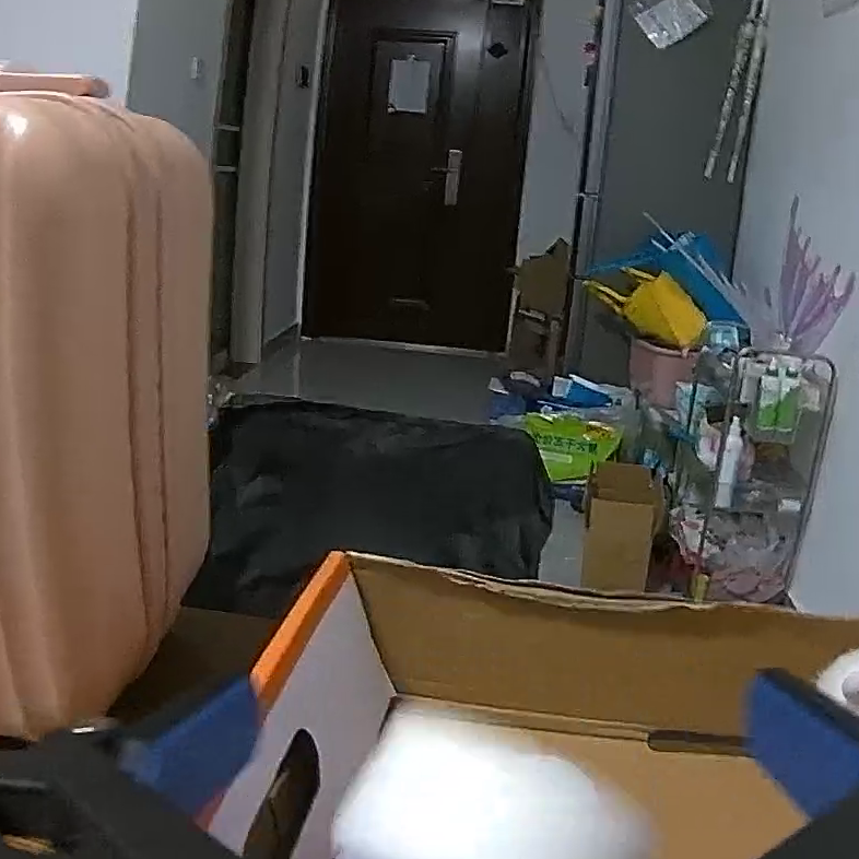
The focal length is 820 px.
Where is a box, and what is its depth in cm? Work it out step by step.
Position in the image: (622, 509)
Edges: (585, 524), (655, 531)
Apparent size = √((655 − 585)² + (531 − 524)²) = 70 px
Actual size ≈ 16.9 cm
Depth = focal length × actual size ÷ apparent size = 820 × 16.9 ÷ 70 = 198.0 cm
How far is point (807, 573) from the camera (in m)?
1.835
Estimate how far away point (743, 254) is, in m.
2.548
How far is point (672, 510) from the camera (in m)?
2.116
